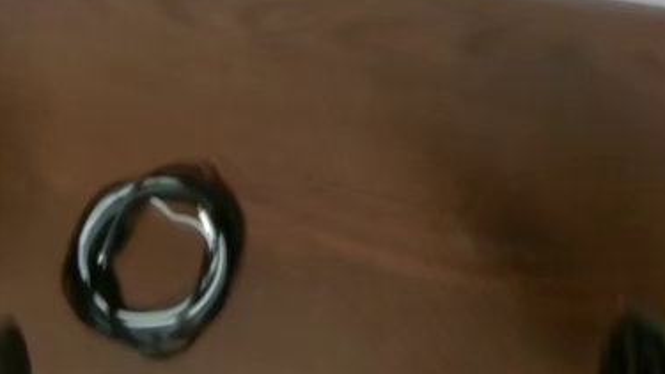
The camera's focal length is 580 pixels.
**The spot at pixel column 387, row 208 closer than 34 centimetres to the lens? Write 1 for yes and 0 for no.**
0

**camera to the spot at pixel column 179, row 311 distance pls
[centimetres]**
45.3 centimetres

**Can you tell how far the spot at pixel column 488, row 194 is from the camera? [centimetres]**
50.9 centimetres

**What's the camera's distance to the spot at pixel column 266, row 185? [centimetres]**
51.8 centimetres

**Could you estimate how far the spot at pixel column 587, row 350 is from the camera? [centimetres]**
44.9 centimetres

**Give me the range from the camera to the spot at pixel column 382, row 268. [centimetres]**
48.1 centimetres

